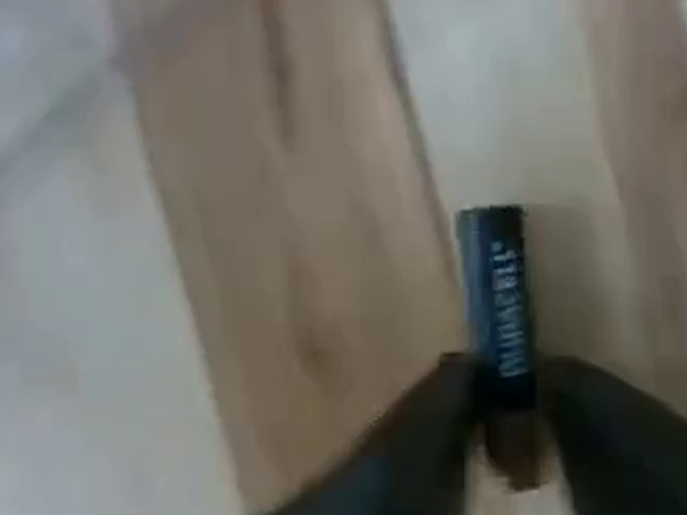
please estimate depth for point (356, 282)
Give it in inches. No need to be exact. 4 in
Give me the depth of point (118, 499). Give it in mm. 112 mm
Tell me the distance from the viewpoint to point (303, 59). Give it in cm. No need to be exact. 10 cm
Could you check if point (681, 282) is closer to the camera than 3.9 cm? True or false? False
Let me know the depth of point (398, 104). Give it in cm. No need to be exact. 10 cm
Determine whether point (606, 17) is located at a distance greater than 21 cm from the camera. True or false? False
